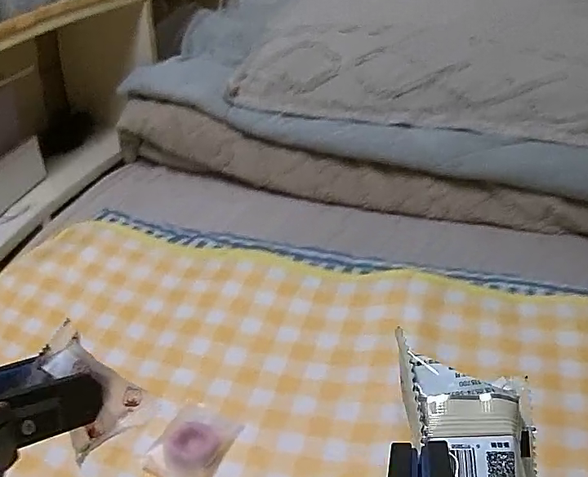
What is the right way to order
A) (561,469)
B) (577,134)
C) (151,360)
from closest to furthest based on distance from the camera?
(561,469) → (151,360) → (577,134)

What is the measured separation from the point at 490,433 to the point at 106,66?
3.170 ft

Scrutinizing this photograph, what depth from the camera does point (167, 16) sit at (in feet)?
2.98

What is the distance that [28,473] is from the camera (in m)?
0.35

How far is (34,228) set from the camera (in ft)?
2.24

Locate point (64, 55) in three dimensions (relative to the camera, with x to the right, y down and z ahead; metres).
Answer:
(-0.480, -0.385, 0.909)

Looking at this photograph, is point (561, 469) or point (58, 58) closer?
point (561, 469)

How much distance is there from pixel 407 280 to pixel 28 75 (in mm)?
765

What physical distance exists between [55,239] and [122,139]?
275 millimetres

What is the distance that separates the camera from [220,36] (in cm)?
89.5

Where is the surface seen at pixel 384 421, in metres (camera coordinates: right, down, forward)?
(0.069, 0.144, 0.373)

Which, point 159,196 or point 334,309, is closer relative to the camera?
point 334,309

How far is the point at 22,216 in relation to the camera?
2.257ft

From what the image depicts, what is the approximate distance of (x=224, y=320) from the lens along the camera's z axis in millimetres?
491

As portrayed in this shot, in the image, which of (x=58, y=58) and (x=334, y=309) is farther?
(x=58, y=58)

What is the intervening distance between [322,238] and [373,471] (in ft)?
1.14

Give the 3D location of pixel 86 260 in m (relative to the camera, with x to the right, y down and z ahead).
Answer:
(-0.250, 0.017, 0.566)

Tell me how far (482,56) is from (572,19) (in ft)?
0.75

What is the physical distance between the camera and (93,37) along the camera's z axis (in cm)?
87.1

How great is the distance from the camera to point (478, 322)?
44.9 centimetres

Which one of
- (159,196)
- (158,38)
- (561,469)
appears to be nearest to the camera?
(561,469)

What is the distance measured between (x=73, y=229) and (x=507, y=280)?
0.54 m

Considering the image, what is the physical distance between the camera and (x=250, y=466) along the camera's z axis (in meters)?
0.36
